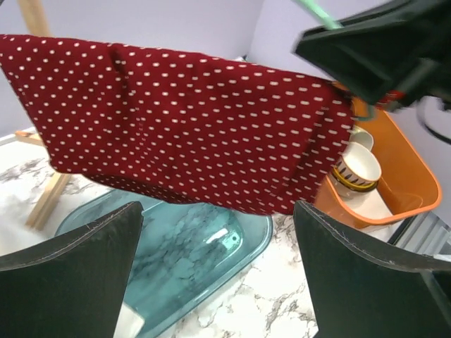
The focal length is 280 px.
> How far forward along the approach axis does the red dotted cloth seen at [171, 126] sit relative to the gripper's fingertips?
0.127m.
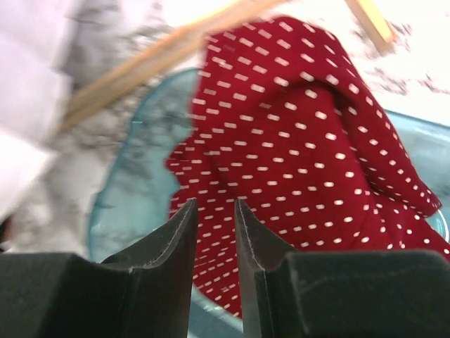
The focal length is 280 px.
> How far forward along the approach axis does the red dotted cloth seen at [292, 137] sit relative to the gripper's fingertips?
0.040m.
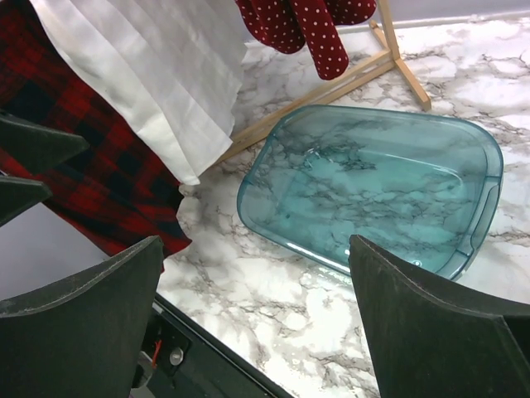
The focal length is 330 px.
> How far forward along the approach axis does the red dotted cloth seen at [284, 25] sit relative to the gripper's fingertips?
0.298m.
